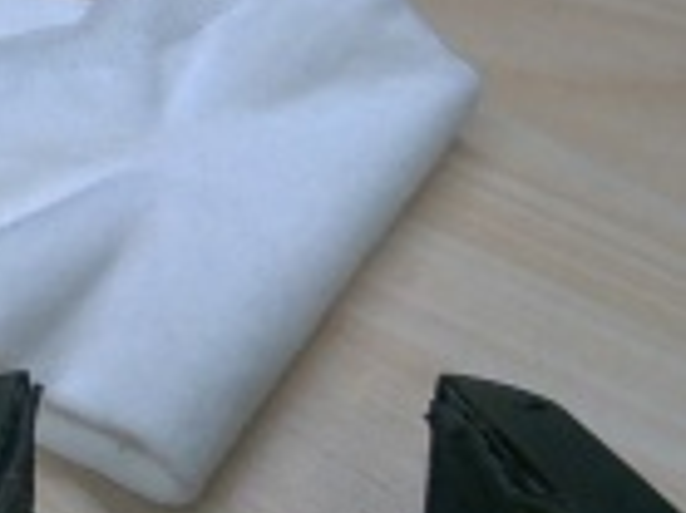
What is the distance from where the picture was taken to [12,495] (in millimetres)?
77

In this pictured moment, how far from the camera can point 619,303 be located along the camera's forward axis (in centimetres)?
16.0

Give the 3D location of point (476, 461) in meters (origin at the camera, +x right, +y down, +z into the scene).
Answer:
(0.010, 0.016, 0.083)

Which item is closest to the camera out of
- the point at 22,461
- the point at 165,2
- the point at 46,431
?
the point at 22,461

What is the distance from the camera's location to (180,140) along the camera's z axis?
0.497ft

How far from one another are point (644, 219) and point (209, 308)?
0.230 feet

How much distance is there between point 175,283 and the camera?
137mm

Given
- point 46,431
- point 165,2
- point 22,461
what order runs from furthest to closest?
point 165,2
point 46,431
point 22,461

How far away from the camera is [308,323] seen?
14.5 cm

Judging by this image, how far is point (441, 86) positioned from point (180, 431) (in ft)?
0.22

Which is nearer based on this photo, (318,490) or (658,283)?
(318,490)

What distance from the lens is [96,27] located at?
159 mm

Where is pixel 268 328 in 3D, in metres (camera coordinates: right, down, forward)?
(-0.010, 0.009, 0.139)

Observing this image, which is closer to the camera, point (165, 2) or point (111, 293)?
point (111, 293)

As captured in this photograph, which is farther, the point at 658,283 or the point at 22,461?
the point at 658,283

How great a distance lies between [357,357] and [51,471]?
0.147 feet

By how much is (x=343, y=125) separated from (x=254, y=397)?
0.04 metres

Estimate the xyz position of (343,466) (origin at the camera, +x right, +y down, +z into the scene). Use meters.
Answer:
(0.000, 0.027, 0.139)

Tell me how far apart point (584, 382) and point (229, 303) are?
4.9 centimetres

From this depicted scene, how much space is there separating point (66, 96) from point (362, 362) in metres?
0.06

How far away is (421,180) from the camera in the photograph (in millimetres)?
172

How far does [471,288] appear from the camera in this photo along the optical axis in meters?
0.16

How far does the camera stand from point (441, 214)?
168mm
